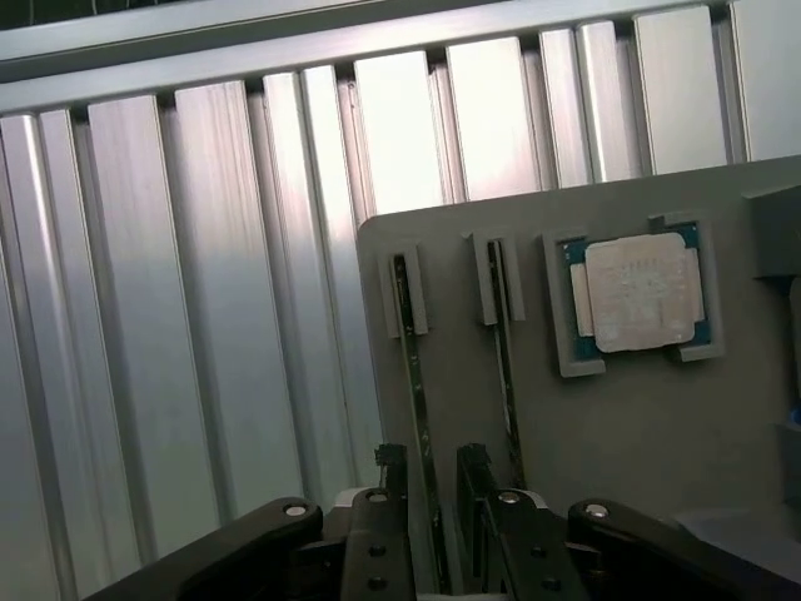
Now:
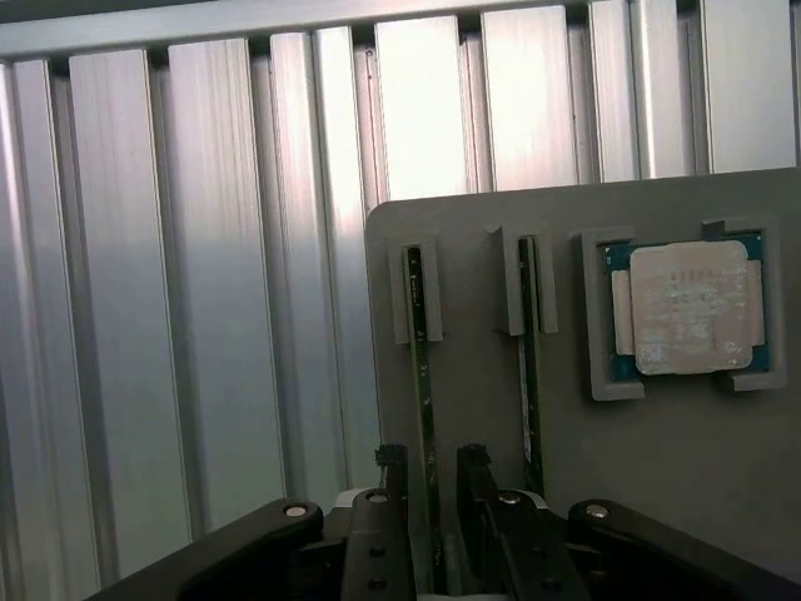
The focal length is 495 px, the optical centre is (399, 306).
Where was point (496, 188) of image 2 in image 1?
[468, 197]
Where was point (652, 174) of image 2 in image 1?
[603, 177]
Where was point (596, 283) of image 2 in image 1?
[557, 276]
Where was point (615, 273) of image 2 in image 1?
[573, 266]
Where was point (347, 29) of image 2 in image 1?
[330, 67]
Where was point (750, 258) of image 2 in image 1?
[687, 247]
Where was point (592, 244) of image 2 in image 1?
[552, 243]
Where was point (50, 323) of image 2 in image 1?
[84, 339]
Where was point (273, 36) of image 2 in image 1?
[266, 77]
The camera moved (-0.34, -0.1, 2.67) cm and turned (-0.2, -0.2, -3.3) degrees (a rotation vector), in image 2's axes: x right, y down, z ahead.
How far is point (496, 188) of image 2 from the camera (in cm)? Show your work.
Same point in image 1: (468, 197)
Lens distortion: small
Without the rotation = (468, 197) rotated by (0.2, 0.2, 3.3) degrees = (476, 199)
Disparity in x = 476 - 496 = -20 px
Pixels from centre = 476 - 399 = 77 px
Depth = (focal length * move right - pixels from centre * move ahead) / disparity = (495 * (-0.34) - 77 * 2.67) / (-20) = (-168.3 - 205.59) / (-20) = -373.89 / (-20) = 18.7 cm
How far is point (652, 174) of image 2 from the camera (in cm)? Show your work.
Same point in image 1: (603, 177)
Lens distortion: small
Without the rotation = (603, 177) rotated by (0.2, 0.2, 3.3) degrees = (612, 187)
Disparity in x = 612 - 652 = -40 px
Pixels from centre = 612 - 399 = 213 px
Depth = (focal length * move right - pixels from centre * move ahead) / disparity = (495 * (-0.34) - 213 * 2.67) / (-40) = (-168.3 - 568.71) / (-40) = -737.01 / (-40) = 18.4 cm
